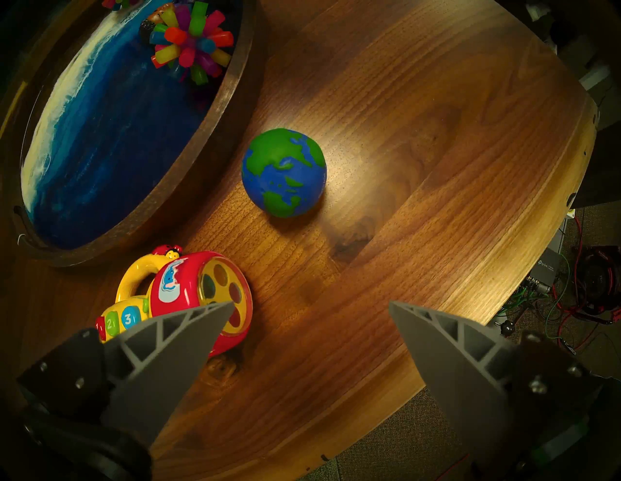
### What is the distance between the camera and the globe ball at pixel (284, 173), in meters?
0.149 m

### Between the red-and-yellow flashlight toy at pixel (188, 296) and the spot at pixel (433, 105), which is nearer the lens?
the red-and-yellow flashlight toy at pixel (188, 296)

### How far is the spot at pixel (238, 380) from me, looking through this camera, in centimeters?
21.3 cm

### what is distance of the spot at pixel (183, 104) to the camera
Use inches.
8.3 in

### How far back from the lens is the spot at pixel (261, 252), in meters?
0.213 m

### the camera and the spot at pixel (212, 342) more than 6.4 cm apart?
yep

